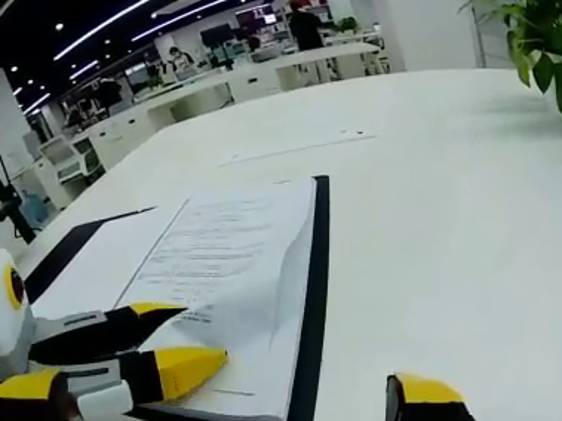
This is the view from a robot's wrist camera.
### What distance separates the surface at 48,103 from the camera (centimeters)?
455.7 cm

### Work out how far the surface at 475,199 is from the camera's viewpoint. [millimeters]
285 mm

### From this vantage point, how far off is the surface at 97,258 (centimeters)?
37.1 cm

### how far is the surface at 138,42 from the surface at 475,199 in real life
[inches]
259.6 in

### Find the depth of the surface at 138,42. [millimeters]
5141 mm

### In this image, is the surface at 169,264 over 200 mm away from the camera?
yes

